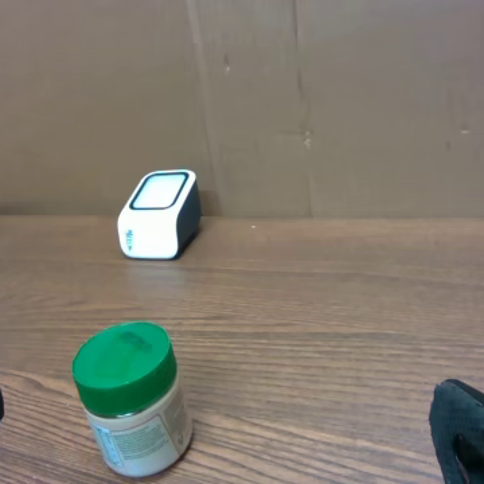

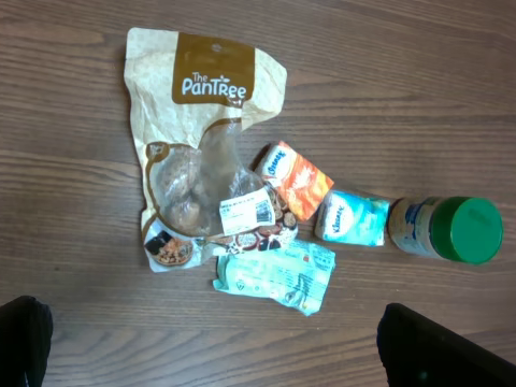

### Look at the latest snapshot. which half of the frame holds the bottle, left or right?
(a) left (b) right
b

